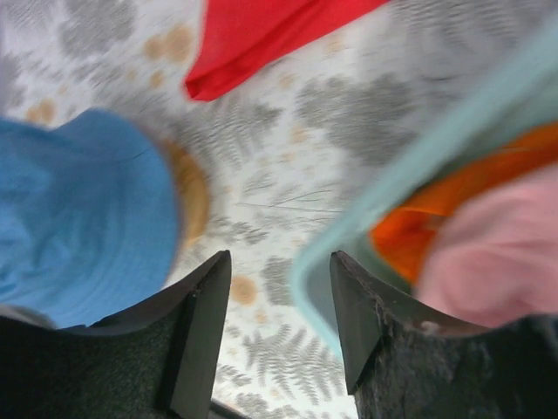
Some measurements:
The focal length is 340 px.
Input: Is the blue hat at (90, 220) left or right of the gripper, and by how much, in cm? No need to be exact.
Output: In the left-right direction, the blue hat at (90, 220) is displaced from the claw by 16 centimetres to the left.
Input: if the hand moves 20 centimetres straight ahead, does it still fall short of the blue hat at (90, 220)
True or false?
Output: false
